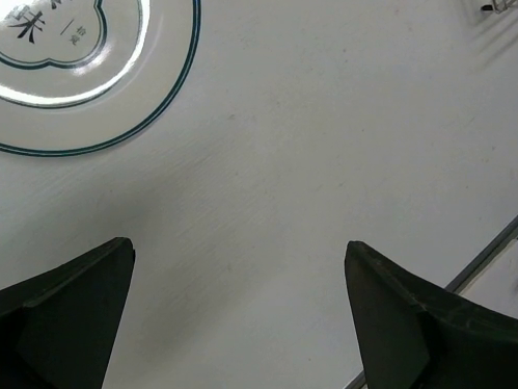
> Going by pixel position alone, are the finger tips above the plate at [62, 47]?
No.
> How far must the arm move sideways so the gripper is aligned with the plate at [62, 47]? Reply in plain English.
11.4 centimeters to the left, roughly.
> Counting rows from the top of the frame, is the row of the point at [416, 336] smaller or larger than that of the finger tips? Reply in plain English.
The row number is larger for the point at [416, 336].
